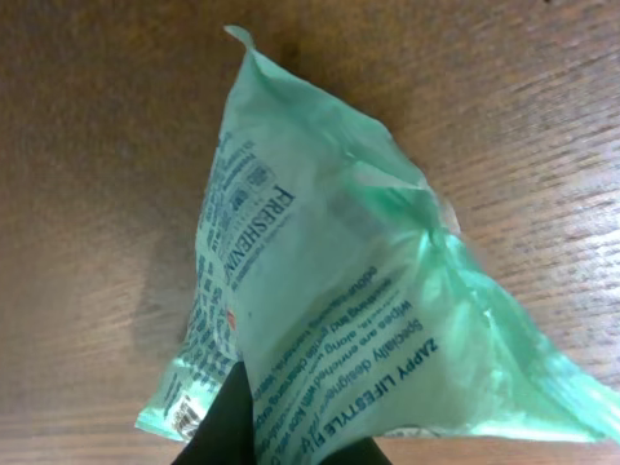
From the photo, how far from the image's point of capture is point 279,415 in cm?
6.5

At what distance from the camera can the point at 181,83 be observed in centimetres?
9.4

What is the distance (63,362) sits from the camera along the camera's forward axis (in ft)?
0.524

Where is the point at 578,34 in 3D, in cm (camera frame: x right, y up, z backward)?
(4.7, 3.5, -7.7)

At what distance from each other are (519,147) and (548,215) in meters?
0.017

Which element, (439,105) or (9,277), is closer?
(439,105)

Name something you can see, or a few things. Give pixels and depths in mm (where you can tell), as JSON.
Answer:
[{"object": "packet", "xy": [358, 297], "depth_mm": 67}, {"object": "small barcode", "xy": [186, 412]}]

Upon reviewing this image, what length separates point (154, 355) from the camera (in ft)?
0.479

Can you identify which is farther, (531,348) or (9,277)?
(9,277)

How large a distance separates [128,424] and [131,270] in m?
0.087

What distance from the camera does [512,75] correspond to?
0.082 metres

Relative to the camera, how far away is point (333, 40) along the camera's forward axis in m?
0.084

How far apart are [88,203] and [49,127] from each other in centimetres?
2.3

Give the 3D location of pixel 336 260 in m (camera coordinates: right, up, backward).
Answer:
(0.004, -0.004, -0.067)

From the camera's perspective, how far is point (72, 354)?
0.510 feet

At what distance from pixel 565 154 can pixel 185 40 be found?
82mm

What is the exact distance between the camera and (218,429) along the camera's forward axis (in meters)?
0.064

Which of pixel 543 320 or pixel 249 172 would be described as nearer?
pixel 249 172
